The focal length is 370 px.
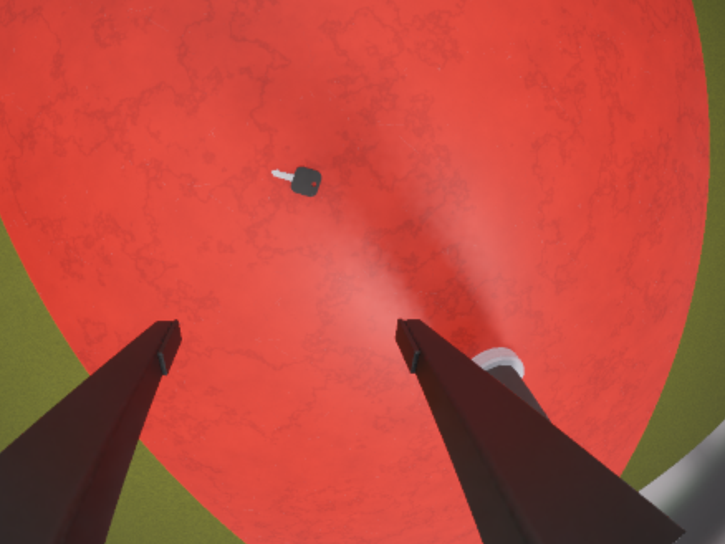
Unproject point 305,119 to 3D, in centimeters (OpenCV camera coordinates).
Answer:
(-4.5, -12.5, 28.0)

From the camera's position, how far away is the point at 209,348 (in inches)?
14.23

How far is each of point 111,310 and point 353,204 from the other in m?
0.277

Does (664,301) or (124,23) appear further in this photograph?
(664,301)

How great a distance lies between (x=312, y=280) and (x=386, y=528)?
57.5 centimetres

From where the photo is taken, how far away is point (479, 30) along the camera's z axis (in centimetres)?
26.7

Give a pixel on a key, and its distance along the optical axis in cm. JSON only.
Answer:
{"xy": [302, 181], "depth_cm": 29.9}

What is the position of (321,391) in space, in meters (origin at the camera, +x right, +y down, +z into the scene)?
(-0.044, 0.138, 0.409)

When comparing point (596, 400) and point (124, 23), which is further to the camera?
point (596, 400)

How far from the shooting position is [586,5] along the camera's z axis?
264mm

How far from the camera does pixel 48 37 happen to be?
0.195 m

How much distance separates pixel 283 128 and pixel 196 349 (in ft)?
0.812

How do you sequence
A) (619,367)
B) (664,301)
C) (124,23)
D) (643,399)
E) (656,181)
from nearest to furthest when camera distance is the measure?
(124,23)
(656,181)
(664,301)
(619,367)
(643,399)

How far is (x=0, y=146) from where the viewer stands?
22.4 centimetres

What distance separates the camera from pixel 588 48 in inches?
11.23

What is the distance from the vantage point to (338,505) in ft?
1.762

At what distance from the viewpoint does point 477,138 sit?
310mm

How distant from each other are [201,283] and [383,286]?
177 mm
